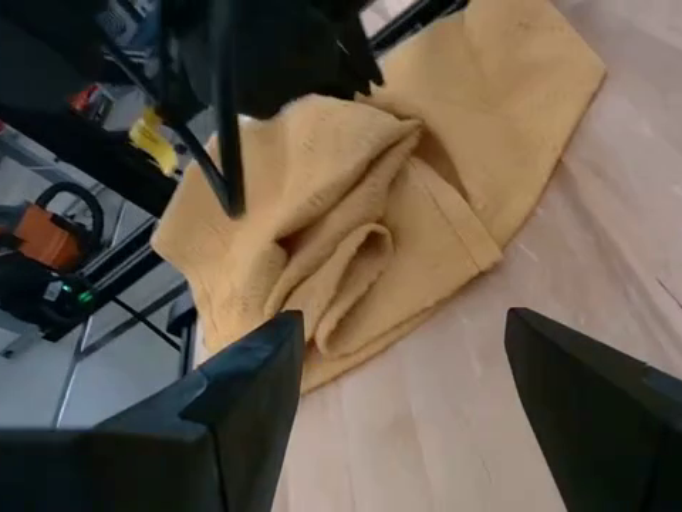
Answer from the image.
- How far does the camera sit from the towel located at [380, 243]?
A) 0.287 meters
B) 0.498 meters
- A
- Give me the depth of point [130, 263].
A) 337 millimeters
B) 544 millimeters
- B
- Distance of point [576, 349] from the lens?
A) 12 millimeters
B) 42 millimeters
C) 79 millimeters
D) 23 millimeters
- C
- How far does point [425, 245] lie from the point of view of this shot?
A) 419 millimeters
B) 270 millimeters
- B
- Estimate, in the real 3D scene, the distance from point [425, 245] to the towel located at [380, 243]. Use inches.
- 1.2 inches.
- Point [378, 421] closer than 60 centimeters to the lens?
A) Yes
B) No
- A
